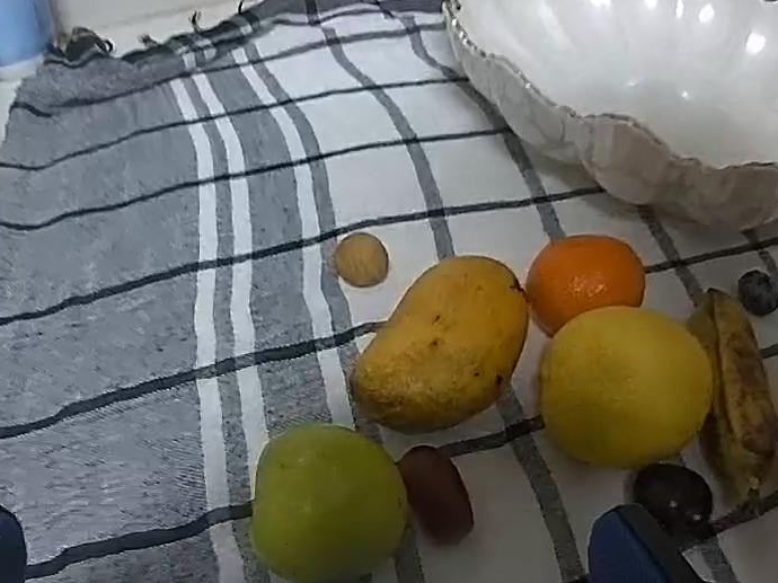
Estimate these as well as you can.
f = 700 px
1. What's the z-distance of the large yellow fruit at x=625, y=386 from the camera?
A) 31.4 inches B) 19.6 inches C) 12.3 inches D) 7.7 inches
D)
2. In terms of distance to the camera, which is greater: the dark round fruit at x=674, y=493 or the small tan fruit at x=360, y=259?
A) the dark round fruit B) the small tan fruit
B)
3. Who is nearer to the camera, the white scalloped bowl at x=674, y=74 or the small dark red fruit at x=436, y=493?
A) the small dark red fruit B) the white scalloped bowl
A)
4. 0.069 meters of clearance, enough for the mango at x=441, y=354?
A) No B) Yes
B)
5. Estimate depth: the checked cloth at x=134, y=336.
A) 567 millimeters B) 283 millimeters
B)
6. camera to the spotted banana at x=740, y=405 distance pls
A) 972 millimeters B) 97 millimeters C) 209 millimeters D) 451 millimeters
C)
